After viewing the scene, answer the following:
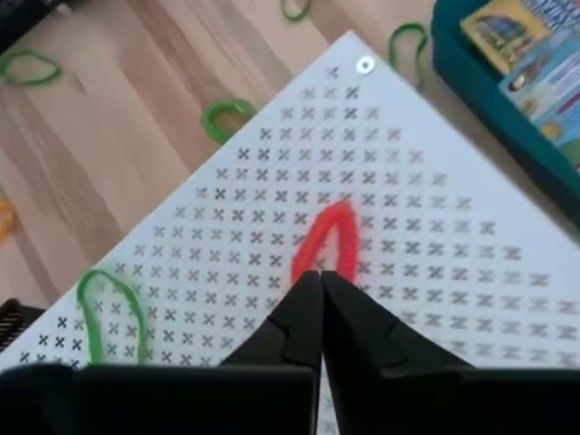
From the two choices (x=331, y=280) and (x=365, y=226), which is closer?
(x=331, y=280)

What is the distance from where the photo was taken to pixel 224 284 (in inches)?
8.33

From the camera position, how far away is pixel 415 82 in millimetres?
342

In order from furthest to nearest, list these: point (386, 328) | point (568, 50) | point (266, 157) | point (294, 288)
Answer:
point (568, 50)
point (266, 157)
point (294, 288)
point (386, 328)

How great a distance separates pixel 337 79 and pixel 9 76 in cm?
40.2

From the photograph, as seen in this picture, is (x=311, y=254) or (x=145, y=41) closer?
(x=311, y=254)

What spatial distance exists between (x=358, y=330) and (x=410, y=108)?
0.162 metres

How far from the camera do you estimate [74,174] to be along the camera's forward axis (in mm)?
393

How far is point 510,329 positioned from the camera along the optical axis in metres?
0.183

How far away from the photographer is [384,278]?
7.73 inches

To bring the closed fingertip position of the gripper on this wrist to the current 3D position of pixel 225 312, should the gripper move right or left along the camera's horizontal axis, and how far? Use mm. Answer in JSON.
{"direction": "left", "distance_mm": 43}

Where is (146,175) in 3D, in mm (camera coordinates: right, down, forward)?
(-139, -40, 378)

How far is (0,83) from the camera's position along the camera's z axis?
42.4cm

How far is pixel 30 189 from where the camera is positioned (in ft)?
1.317

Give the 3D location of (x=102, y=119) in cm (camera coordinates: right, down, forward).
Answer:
(-19.1, -10.0, 39.5)

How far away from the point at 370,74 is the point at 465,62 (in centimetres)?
11.8

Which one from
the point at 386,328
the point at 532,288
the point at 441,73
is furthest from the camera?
the point at 441,73

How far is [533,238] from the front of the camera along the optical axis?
0.612ft

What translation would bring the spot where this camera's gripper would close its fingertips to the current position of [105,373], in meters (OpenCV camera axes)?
(-0.025, -0.005, -0.074)

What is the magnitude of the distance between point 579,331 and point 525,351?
0.025m

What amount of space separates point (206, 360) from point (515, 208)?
0.571ft

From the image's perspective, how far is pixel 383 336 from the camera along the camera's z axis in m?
0.068

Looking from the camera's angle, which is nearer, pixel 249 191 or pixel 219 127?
pixel 249 191

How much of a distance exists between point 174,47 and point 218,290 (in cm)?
28.4

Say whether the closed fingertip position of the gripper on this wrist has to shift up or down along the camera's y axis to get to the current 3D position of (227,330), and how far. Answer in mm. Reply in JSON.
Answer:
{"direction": "down", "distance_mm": 41}

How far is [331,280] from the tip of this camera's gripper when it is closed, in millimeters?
13

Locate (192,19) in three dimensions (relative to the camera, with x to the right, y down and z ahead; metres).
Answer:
(-0.097, -0.196, 0.388)
